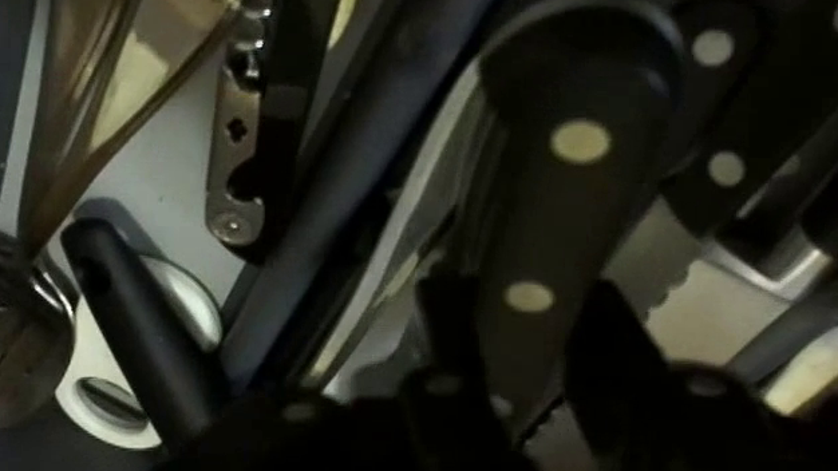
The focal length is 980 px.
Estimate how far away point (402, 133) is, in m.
0.237
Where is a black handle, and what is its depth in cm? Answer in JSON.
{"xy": [172, 372], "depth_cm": 30.3}
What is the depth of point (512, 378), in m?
0.167
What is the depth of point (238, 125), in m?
0.252
